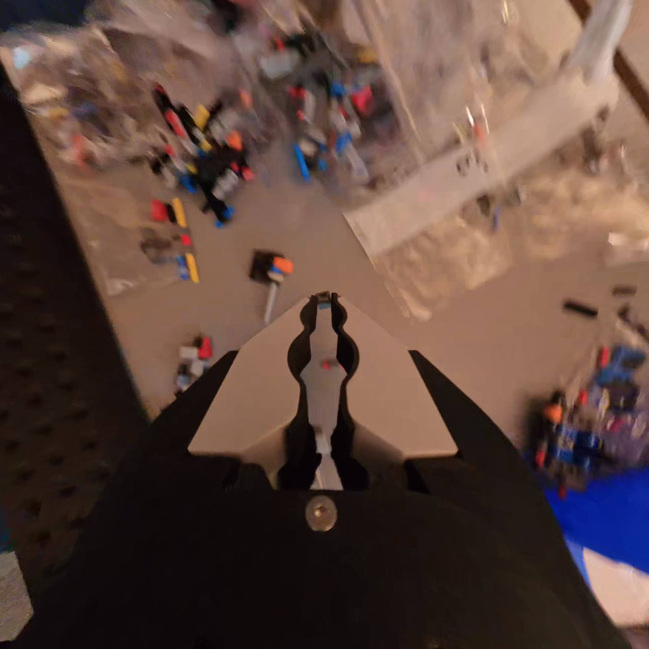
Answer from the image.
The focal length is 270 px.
Operator: the depth at the surface at (98, 257)?
Options: 17.8 inches | 8.6 inches | 2.0 inches | 4.2 inches
Robot: 8.6 inches
Operator: the depth at the surface at (385, 571)?
Options: 1.0 inches | 1.7 inches | 0.6 inches | 2.8 inches
Robot: 1.7 inches
Operator: the depth at the surface at (388, 184)?
Options: 1.9 inches | 4.2 inches | 9.1 inches | 0.9 inches
Robot: 9.1 inches
